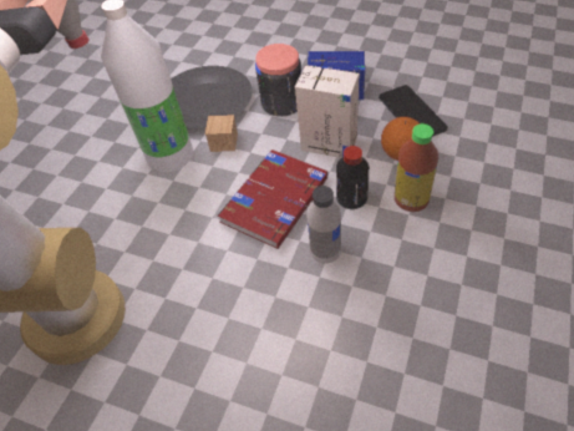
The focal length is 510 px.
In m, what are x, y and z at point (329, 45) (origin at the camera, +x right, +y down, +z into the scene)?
(0.098, -0.392, 1.144)

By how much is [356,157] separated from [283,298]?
242mm

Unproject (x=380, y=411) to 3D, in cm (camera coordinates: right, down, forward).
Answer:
(12.2, 25.3, 66.8)

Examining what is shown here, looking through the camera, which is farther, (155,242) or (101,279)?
(155,242)

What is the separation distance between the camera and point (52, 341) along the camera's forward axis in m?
0.73

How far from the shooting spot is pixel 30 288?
0.62 m

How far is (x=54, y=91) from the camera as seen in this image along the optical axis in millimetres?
1115

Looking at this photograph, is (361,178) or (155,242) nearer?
(361,178)

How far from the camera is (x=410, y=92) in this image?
1.01 meters

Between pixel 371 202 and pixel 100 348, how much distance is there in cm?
47.0

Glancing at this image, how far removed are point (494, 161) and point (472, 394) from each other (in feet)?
1.41

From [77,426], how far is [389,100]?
75.8 cm

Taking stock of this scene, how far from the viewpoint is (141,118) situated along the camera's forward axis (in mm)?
844

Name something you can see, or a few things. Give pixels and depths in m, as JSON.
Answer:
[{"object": "book", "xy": [273, 198], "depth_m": 0.867}, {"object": "bottle", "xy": [145, 90], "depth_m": 0.799}]

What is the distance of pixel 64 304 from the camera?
0.64m

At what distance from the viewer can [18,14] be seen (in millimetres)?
604

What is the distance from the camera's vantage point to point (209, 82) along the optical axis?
3.571 ft
